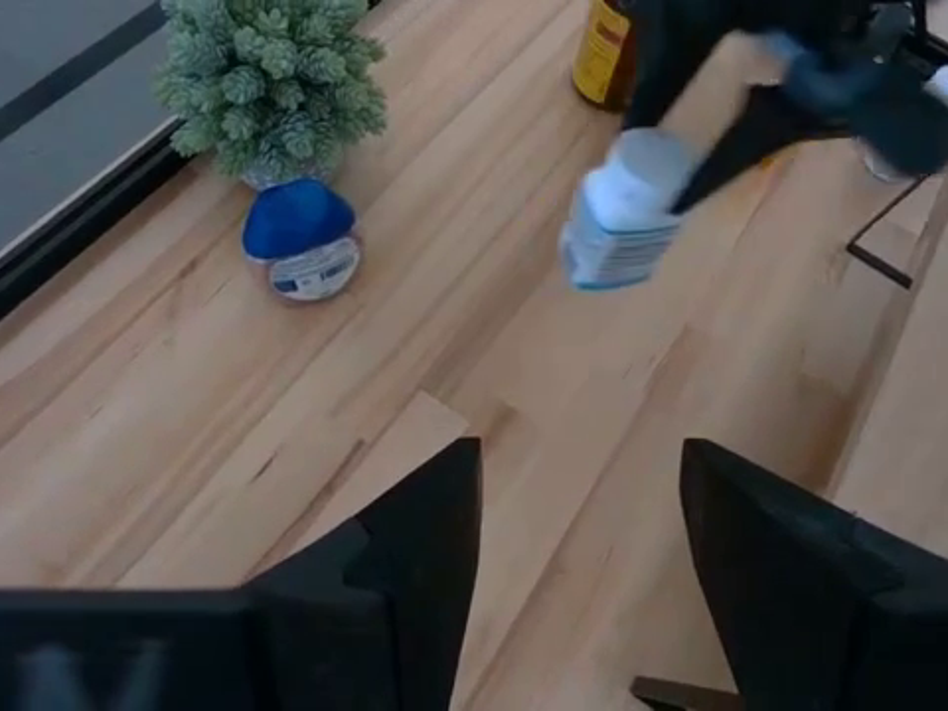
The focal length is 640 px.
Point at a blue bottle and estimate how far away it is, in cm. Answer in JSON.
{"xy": [299, 239], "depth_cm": 38.7}
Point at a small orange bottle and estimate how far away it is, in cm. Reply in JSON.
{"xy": [607, 52], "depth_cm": 52.0}
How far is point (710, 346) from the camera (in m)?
0.49
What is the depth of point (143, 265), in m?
0.45
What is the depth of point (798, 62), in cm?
24.3
